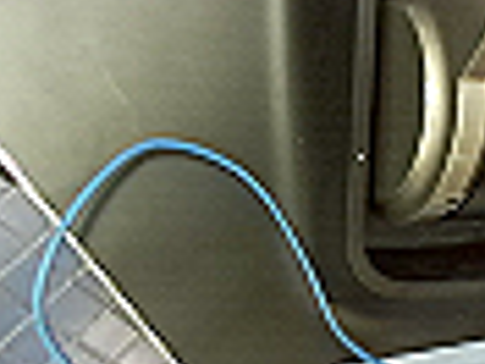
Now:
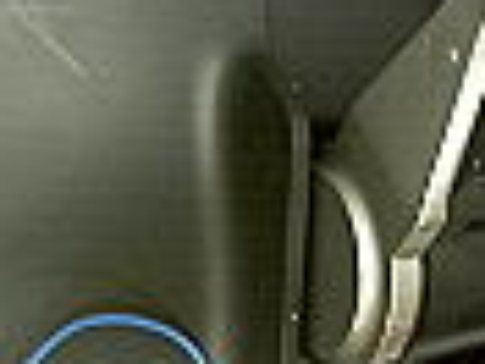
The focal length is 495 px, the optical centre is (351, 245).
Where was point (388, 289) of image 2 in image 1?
[457, 98]
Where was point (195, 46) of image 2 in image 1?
out of view
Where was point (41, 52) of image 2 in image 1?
out of view
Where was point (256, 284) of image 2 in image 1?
[322, 121]
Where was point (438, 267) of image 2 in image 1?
out of view
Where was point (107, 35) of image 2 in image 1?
out of view
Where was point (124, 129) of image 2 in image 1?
out of view
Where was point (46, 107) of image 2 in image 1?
out of view
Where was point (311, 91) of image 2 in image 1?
out of view
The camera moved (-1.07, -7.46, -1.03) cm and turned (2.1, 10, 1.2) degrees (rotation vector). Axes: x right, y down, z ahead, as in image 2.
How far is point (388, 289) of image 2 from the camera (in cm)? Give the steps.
In image 1: (457, 98)
Lens distortion: small
Corrected for the turn = (457, 98) rotated by (-2.1, -10, -1.2) degrees = (366, 119)
Disparity in y = 119 - 289 = -170 px
Pixels from centre = 119 - 245 = -126 px
Depth = (focal length * move down - pixels from centre * move ahead) / disparity = (495 * (-7.46) - (-126) * (-1.03)) / (-170) = (-3692.7 - 129.78) / (-170) = -3822.48 / (-170) = 22.5 cm
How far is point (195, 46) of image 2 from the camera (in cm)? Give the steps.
In image 1: out of view, so can't triangulate
Depth by eye ≈ 25.3 cm
